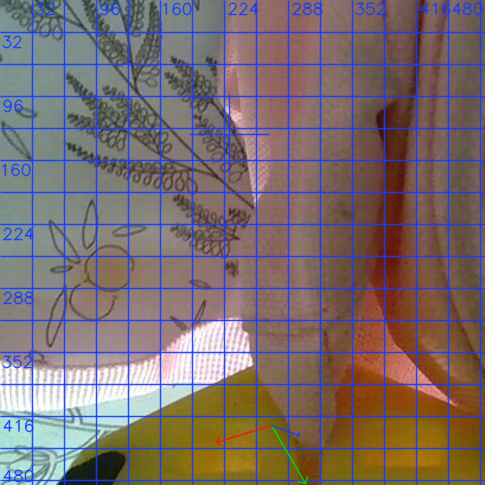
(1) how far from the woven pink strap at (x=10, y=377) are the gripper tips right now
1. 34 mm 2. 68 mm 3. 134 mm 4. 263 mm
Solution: 2
